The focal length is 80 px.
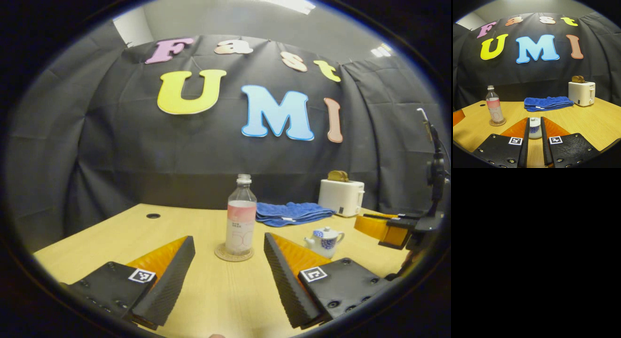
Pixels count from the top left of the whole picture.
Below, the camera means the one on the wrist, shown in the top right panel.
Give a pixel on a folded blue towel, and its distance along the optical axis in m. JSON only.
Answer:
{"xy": [548, 103], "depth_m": 0.497}

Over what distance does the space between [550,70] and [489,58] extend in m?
0.61

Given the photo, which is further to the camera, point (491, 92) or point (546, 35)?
point (546, 35)

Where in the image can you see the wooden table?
[594, 123]

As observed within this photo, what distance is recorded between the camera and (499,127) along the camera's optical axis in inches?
9.61

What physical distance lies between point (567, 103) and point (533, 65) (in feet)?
1.47

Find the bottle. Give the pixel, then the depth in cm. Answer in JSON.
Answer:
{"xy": [494, 106], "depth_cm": 26.9}

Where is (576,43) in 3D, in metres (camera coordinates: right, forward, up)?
(0.451, 0.634, 0.523)

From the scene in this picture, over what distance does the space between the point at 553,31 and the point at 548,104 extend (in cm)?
83.5

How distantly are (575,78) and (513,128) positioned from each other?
0.56 m

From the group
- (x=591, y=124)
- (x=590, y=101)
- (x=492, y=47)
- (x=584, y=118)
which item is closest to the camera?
(x=591, y=124)

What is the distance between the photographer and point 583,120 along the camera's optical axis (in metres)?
0.26

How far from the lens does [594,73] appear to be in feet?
2.05

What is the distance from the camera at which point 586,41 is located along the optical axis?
630 mm

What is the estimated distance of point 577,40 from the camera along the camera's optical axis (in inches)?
24.93

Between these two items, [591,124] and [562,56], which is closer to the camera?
[591,124]

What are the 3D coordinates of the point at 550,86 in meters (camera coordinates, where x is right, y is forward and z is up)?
(0.122, 0.661, -0.029)

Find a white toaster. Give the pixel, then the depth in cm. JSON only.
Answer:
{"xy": [581, 93], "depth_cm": 41.8}

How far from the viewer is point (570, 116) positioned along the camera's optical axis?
1.049 ft

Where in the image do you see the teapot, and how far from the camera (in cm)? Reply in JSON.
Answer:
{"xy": [534, 130], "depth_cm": 18.5}

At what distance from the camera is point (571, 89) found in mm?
577

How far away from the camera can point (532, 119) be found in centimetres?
21.3
